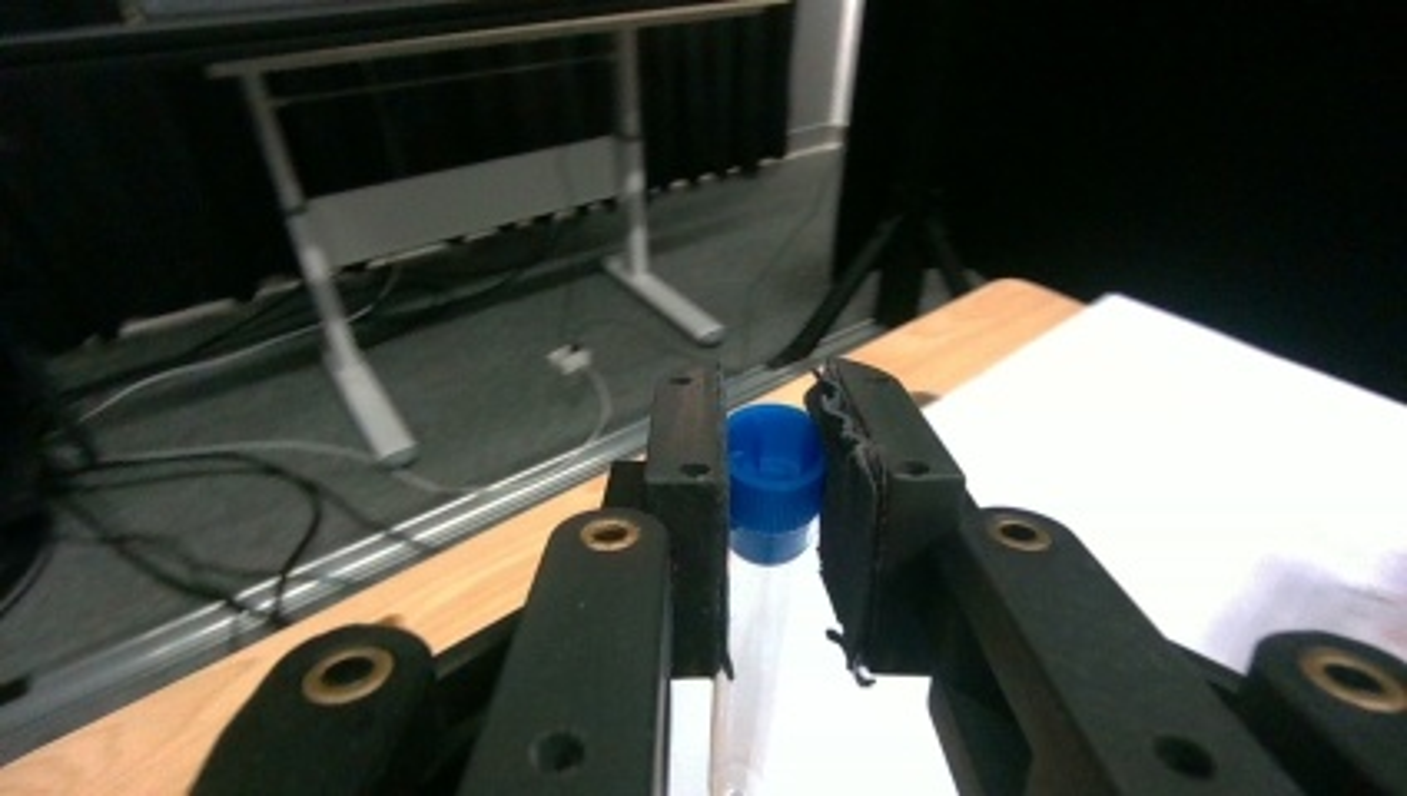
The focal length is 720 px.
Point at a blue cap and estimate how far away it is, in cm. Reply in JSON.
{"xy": [774, 439], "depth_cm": 9.8}
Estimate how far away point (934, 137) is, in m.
1.42
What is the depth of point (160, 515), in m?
1.26
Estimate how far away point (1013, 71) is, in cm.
126.3
